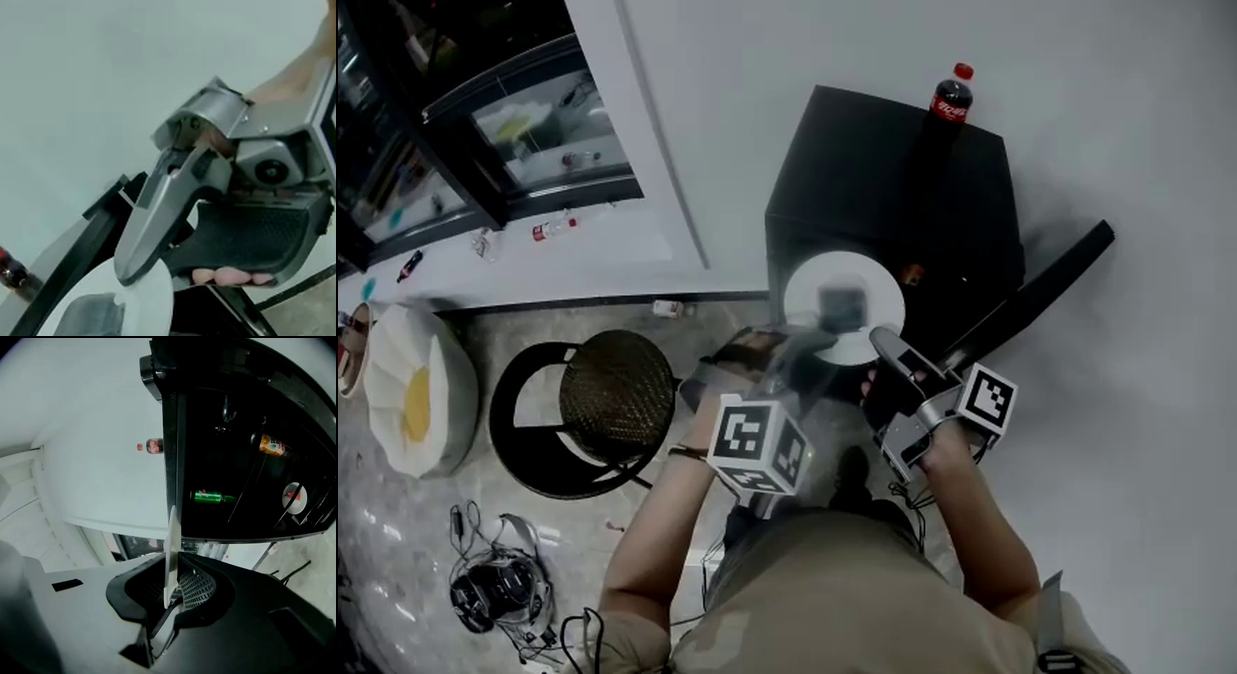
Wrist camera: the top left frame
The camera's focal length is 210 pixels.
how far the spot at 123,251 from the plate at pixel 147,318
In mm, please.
46 mm.

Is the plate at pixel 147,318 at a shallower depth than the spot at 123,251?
Yes.

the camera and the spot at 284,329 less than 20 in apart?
No.

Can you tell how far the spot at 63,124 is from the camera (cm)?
65.1 cm.

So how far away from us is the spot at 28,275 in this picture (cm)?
32.0 cm.

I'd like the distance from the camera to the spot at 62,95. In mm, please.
628 mm.

